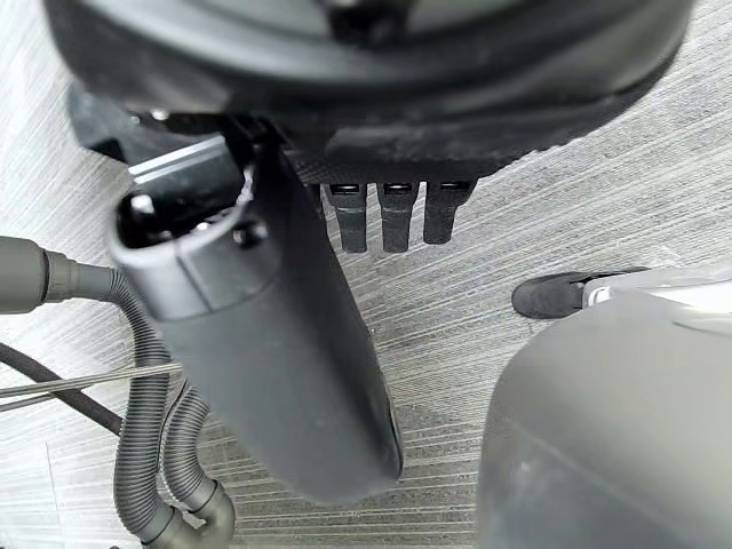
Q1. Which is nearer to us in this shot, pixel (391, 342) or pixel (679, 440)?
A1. pixel (679, 440)

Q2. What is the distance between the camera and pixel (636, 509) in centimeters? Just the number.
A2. 12

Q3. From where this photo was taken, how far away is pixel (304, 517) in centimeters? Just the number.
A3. 75

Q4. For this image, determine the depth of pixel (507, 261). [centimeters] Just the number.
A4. 57

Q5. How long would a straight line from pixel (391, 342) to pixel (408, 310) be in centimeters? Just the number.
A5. 7

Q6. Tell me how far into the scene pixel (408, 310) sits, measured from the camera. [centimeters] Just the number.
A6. 65

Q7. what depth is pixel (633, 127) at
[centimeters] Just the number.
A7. 50

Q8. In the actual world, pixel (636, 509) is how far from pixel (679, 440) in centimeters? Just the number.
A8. 3

